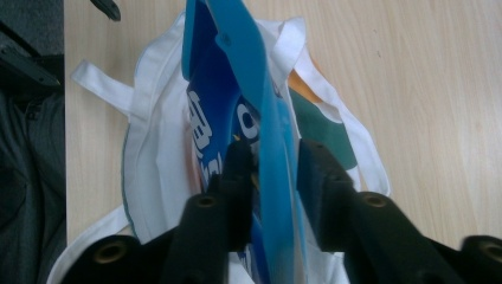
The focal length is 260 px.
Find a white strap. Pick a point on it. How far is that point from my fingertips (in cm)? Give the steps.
Where the fingertips would meet: pixel (270, 157), depth: about 11.2 cm
White strap: pixel (109, 89), depth: about 23.6 cm
Forward = object depth - fingertip depth = 23.6 - 11.2 = 12.4 cm
Right of the fingertips: about -13.9 cm
Down from the fingertips: about -5.5 cm
Distance = sqrt(forward^2 + right^2 + down^2) = sqrt(12.4^2 + (-13.9)^2 + (-5.5)^2) = 19.4 cm
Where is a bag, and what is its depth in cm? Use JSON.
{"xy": [161, 147], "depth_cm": 25.6}
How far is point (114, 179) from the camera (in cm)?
29.1
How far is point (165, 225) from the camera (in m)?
0.256
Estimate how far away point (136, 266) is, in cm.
5.9
